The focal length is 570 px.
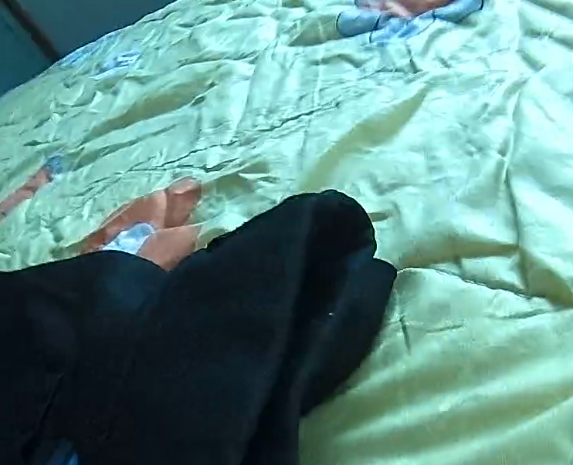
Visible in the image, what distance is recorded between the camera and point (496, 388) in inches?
5.85

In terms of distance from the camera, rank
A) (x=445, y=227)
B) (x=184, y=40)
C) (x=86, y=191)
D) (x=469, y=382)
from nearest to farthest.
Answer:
(x=469, y=382)
(x=445, y=227)
(x=86, y=191)
(x=184, y=40)

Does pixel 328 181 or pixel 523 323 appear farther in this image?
pixel 328 181

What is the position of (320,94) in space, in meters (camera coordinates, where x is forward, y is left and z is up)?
(0.322, -0.021, 0.078)

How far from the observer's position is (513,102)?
0.778 feet

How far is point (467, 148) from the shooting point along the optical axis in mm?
228

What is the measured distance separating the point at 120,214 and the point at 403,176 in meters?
0.169

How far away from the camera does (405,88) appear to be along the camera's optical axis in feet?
0.933

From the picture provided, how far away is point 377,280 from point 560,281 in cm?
5.8

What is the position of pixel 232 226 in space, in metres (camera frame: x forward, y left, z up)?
(0.262, 0.024, 0.003)

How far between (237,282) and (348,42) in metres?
0.252

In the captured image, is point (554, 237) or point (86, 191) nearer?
point (554, 237)

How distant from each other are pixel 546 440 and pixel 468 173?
114mm

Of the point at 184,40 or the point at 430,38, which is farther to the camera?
the point at 184,40

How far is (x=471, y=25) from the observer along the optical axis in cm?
30.6

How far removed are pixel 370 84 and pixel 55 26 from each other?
154.0cm

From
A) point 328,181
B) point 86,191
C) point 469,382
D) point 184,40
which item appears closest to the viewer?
point 469,382

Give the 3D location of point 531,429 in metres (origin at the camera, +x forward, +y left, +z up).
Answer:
(0.135, -0.066, -0.047)

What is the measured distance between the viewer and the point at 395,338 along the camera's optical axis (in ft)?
0.563

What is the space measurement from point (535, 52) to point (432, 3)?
110 mm

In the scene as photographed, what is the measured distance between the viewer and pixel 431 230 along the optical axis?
0.204 meters

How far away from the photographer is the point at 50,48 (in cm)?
159.2

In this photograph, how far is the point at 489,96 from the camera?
249 millimetres
